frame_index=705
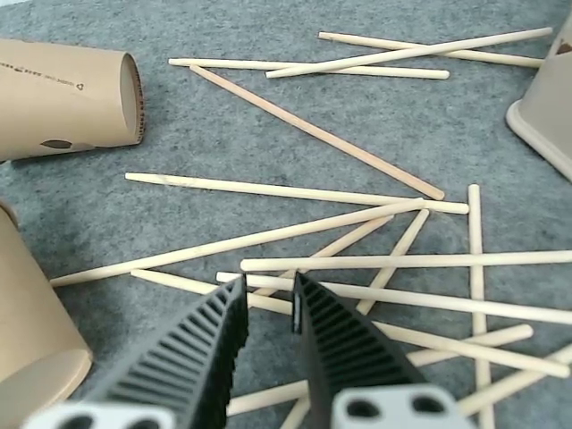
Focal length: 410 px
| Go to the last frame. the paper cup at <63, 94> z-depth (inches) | 8.1 |
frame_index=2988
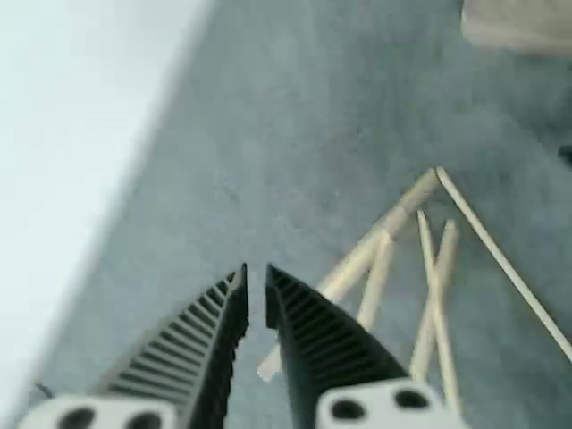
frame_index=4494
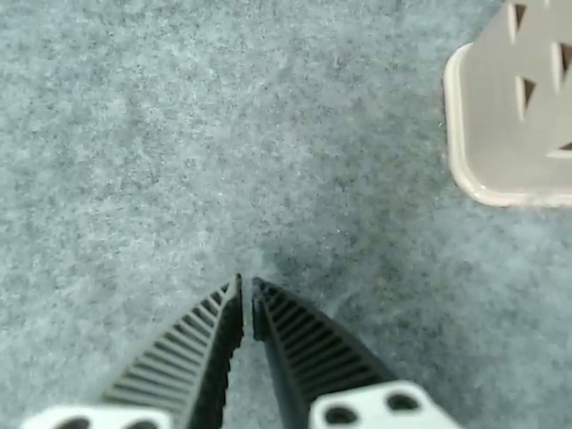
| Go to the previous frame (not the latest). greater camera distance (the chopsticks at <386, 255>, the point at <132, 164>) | point at <132, 164> |
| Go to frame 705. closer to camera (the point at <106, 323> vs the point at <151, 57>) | point at <106, 323> |
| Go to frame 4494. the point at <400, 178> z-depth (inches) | 5.9 |
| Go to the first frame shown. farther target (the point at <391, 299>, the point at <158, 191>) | point at <158, 191> |
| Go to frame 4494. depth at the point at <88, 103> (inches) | 5.8 |
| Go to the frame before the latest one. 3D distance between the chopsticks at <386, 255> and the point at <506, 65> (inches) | 5.8 |
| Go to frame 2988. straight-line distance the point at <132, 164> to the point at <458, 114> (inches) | 10.3 |
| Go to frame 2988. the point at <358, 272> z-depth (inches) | 11.6 |
